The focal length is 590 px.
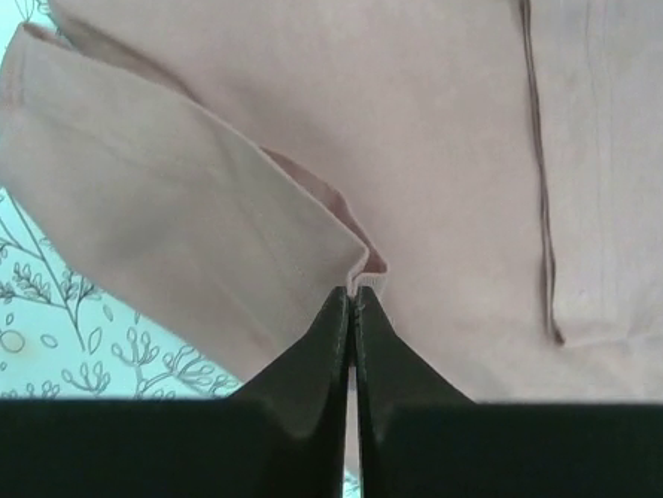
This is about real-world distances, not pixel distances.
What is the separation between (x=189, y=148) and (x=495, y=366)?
0.143 meters

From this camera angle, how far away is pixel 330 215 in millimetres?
170

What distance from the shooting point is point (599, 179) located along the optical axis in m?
0.206

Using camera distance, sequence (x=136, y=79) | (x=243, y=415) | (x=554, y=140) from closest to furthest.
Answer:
(x=243, y=415) → (x=136, y=79) → (x=554, y=140)

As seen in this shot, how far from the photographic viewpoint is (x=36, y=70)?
0.184 meters

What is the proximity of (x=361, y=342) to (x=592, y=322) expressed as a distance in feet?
0.507

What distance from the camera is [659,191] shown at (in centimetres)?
20.9

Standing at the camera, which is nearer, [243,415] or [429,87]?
[243,415]

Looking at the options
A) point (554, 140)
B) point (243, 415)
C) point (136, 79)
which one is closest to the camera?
point (243, 415)

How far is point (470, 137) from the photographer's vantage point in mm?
202

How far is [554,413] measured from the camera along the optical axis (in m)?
0.033

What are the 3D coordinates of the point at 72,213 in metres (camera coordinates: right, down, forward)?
(-0.087, -0.012, 0.199)

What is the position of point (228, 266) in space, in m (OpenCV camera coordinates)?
(-0.035, 0.006, 0.202)

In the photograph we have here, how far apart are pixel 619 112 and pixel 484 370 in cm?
11.0

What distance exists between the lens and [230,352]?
0.220 metres

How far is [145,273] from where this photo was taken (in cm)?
20.9

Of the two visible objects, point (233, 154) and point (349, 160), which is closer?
point (233, 154)

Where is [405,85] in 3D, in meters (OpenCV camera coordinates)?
(0.025, -0.055, 0.196)

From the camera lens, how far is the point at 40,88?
0.186m

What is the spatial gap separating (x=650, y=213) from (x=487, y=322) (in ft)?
0.239

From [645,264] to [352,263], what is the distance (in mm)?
126

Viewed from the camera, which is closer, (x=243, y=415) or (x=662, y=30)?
(x=243, y=415)

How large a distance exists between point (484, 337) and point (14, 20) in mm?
200
